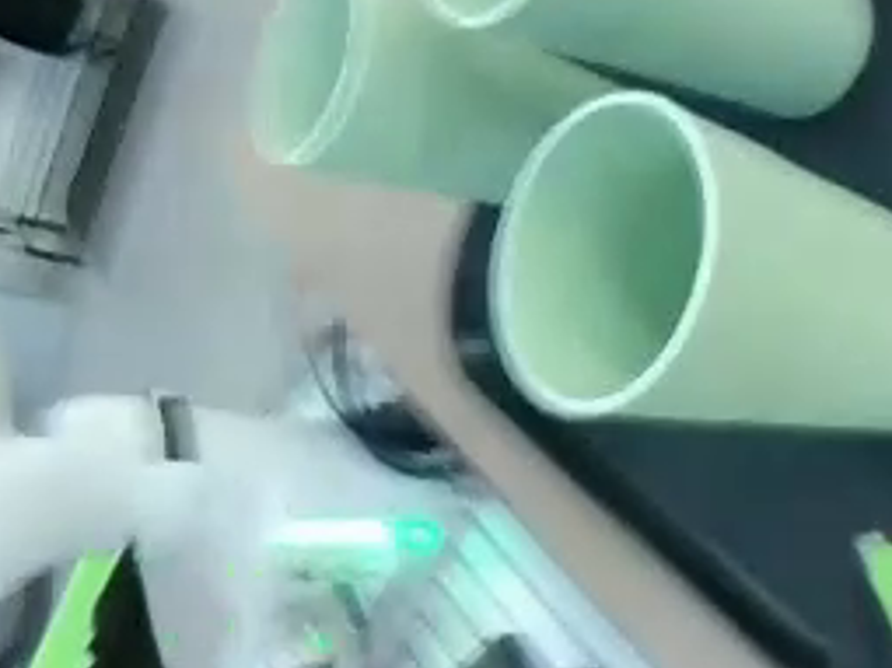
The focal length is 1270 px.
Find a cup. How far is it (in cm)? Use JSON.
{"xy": [844, 316], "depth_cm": 33.2}
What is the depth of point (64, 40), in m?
3.871
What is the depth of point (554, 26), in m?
0.405
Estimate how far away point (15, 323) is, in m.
3.962
